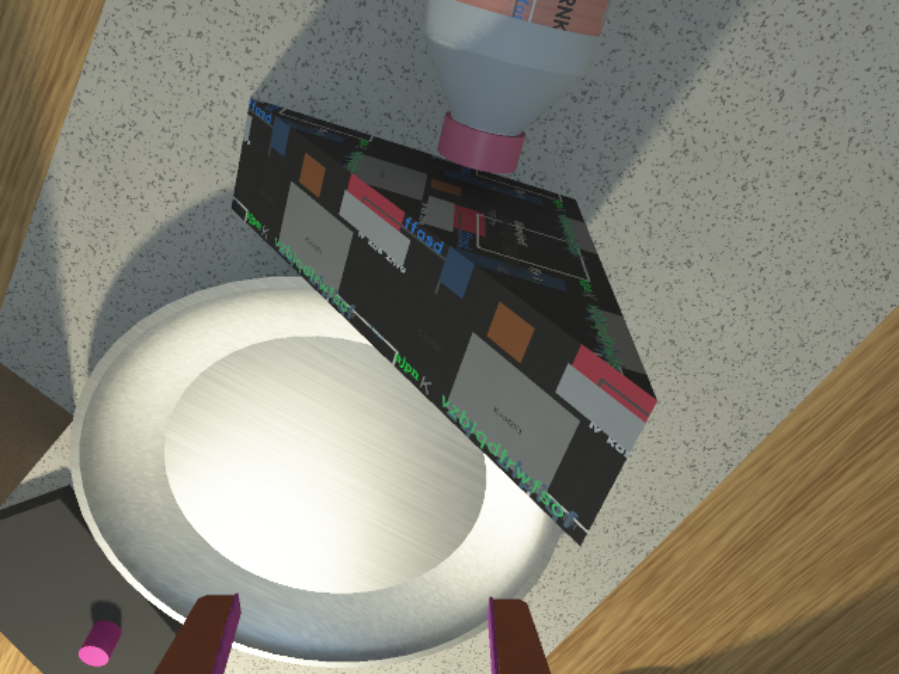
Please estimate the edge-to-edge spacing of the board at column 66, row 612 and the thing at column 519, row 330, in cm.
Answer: 18.6
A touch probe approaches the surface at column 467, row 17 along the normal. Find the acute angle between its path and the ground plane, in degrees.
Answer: 58
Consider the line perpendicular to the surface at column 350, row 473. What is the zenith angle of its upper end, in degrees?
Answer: 0
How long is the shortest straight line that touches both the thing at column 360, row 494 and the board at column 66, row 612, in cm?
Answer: 1.5
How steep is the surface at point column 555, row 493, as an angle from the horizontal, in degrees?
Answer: 48
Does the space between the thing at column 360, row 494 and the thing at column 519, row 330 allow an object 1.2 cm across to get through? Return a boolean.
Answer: False
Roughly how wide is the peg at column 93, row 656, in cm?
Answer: 1.7
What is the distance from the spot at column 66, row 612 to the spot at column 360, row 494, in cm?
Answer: 19.1
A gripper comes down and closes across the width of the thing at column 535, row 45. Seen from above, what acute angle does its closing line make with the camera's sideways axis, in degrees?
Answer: 11
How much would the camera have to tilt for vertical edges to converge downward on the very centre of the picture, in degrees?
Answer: 28
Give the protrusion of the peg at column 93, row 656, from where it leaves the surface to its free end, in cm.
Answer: 1.7
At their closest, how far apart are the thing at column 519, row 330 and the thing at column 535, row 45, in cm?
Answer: 1.0
